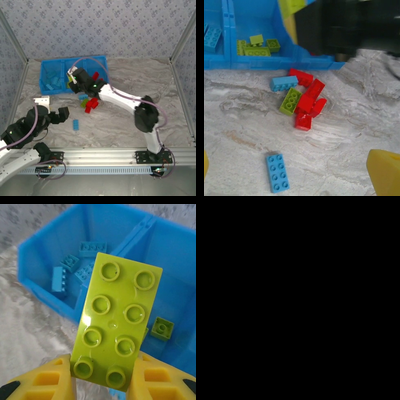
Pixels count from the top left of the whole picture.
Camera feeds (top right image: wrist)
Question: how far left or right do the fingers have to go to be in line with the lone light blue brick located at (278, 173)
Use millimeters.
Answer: Left 15 mm.

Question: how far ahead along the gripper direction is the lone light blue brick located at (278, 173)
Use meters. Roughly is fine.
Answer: 0.14 m.

